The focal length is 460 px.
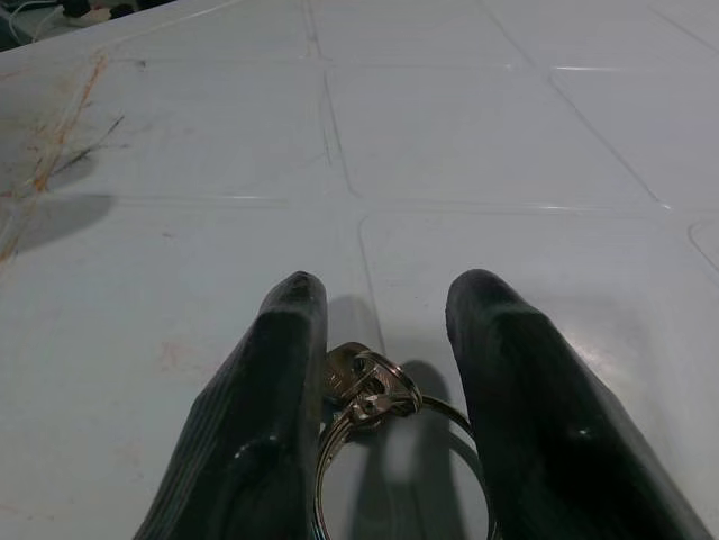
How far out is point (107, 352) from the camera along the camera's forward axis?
110 mm

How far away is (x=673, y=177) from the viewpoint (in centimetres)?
17.0

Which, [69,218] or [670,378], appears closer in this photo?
[670,378]

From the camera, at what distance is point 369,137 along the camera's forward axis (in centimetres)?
17.8

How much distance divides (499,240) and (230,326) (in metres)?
0.084

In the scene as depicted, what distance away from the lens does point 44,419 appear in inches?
3.91

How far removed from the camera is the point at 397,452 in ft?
0.344

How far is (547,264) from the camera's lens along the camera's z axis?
136 mm

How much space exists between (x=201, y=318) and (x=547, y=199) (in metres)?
0.119

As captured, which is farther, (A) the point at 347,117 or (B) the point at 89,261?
(A) the point at 347,117

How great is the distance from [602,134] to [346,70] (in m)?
0.116

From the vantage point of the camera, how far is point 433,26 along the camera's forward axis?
25.3cm

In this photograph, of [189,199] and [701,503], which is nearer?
[701,503]

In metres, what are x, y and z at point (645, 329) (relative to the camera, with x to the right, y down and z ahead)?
(0.078, 0.018, 0.123)

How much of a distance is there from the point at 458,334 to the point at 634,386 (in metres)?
0.051

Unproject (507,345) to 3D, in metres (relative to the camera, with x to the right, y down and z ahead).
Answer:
(0.023, 0.013, 0.071)

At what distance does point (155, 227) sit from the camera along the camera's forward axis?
14.1 cm
